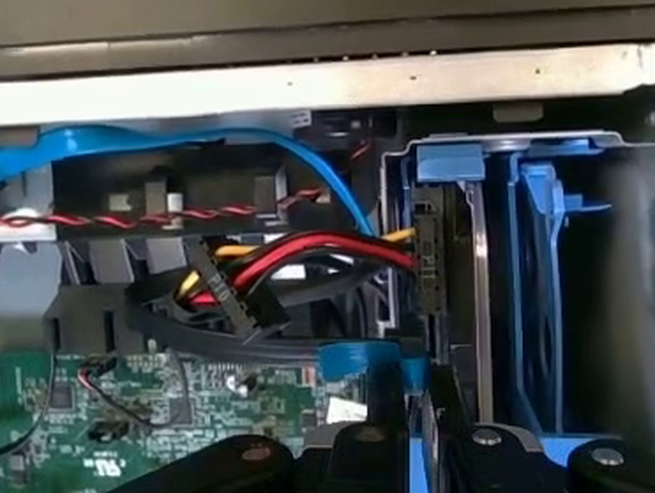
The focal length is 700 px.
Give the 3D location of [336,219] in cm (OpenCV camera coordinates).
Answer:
(0.3, -0.9, 22.9)

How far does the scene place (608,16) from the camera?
0.147 meters

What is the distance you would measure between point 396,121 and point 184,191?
0.078m

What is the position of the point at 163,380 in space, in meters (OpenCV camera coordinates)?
(-0.076, 0.062, 0.334)

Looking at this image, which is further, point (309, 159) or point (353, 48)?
point (309, 159)

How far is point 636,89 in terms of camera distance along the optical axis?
5.93 inches

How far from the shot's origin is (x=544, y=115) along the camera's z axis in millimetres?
166

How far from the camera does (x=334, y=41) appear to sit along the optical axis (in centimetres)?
15.6

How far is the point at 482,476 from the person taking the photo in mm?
96

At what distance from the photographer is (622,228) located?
201 millimetres

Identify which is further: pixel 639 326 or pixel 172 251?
pixel 172 251

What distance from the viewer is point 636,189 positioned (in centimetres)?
19.5

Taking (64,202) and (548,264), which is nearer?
(548,264)

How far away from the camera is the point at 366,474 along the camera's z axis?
96 mm

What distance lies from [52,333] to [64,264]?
0.026 meters

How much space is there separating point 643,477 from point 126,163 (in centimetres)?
19.0

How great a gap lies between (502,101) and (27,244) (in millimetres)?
181

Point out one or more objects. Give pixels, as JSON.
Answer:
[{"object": "disk", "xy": [428, 470]}]
